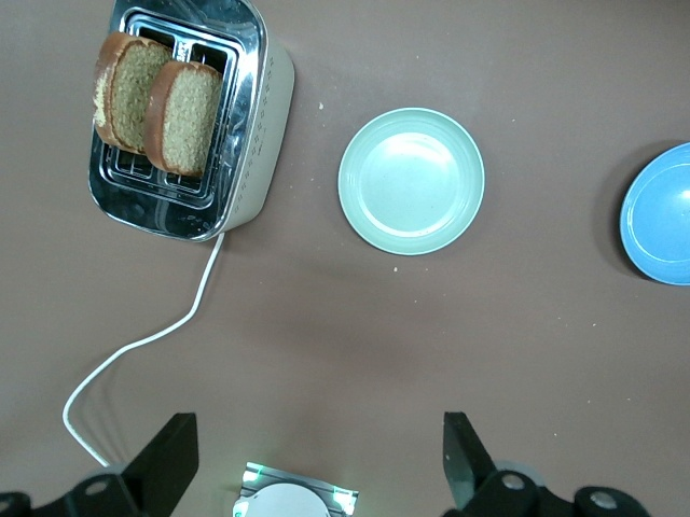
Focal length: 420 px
Question: What distance separates the surface at 673,126 from the bread slices at pixel 194,119 in m? Leave out the unit.
Answer: 0.608

Question: What distance separates the surface at 36,206 from the blue plate at pixel 661,215 in m? Leave out the unit.
Answer: 0.900

Question: What distance separates the surface at 432,91 from the surface at 364,360 in m? Leave out the unit.
Answer: 0.404

Question: What distance separates the surface at 661,467 from the surface at 27,447 in m? Leave out the unit.
Answer: 1.059

Question: Report the depth value at the bread slices at pixel 194,119. (in m) Leave out the unit.
Answer: 0.401

Question: Depth estimate for the surface at 364,360, please. (in m) Leave out the unit.
Answer: 0.651

